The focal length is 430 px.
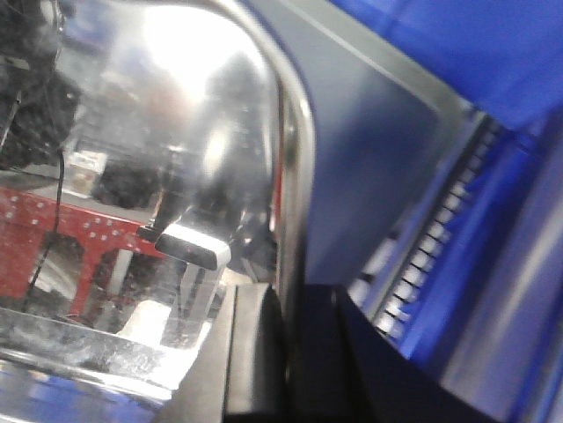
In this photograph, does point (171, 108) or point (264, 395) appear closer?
point (264, 395)

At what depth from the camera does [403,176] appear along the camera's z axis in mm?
312

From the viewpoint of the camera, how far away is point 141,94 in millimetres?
192

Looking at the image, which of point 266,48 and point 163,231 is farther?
point 266,48

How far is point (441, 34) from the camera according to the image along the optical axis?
0.945 feet

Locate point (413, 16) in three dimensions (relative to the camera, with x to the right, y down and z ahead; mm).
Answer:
(87, -119, 289)

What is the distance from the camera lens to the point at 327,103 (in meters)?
0.317

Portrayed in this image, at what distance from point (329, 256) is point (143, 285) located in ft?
0.402

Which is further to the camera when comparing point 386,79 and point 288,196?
point 386,79

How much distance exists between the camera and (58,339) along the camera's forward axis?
273mm

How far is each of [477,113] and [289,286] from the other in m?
0.269

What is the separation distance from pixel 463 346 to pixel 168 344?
175 millimetres

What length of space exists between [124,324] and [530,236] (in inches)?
9.55

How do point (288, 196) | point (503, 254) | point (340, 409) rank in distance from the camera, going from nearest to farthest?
1. point (340, 409)
2. point (288, 196)
3. point (503, 254)

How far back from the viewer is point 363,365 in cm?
7.9

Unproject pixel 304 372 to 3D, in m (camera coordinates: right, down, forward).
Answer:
(0.005, 0.034, 0.084)

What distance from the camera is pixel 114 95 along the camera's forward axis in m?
0.204

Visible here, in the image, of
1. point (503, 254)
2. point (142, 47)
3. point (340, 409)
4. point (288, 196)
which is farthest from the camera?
point (503, 254)

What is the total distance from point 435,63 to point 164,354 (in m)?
0.270

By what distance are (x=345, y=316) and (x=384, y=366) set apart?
0.020 metres

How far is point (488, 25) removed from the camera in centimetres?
26.5

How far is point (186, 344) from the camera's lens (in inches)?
10.95

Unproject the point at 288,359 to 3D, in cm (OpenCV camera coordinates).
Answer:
(0.2, 3.4, 9.2)
